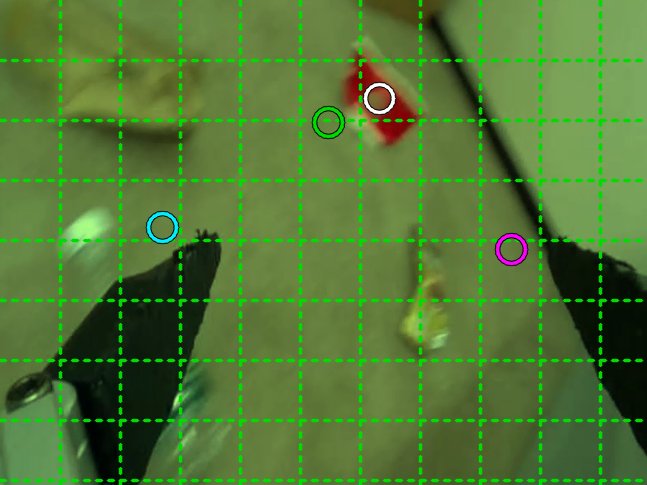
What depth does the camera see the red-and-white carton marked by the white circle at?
About 29.6 in from the camera.
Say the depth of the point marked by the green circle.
About 27.6 in from the camera.
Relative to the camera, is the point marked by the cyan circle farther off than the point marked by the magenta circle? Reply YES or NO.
NO
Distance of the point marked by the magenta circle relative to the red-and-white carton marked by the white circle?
Estimated: 18.6 in.
